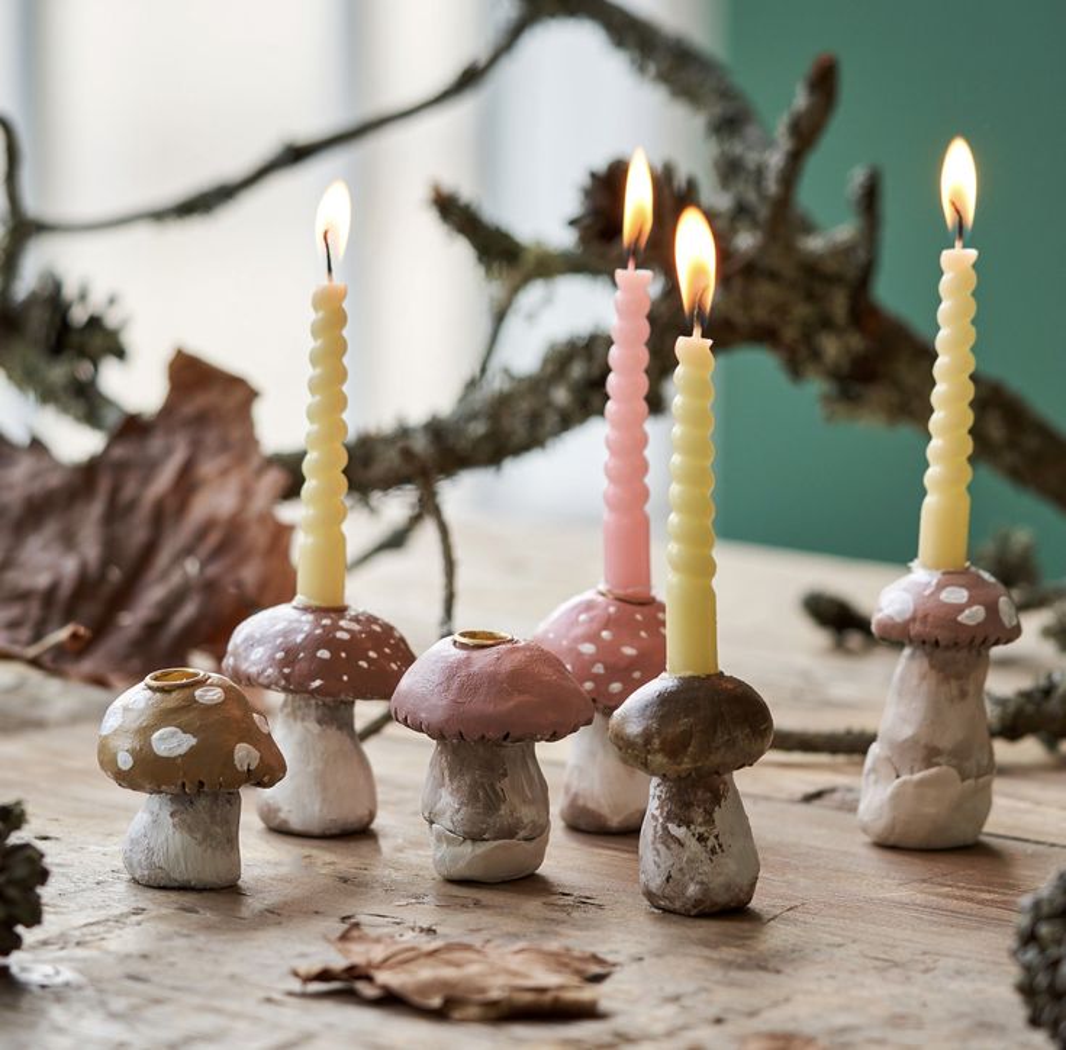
Operator: how long the mushroom candle holder at pixel (934, 711) is? Give it in centimetres. Roughly is fine. Format: JSON
Robot: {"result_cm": 8}
Operator: Size comparison between the dried brown leaf at pixel (466, 976) and the lit candle at pixel (692, 469), please. Which is bigger? Format: JSON
Robot: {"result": "lit candle"}
Operator: Along whichever side is longest, how long is the pink ribbed candle at pixel (627, 441)? Give it in centimetres. Roughly is fine. Format: JSON
Robot: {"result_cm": 10}
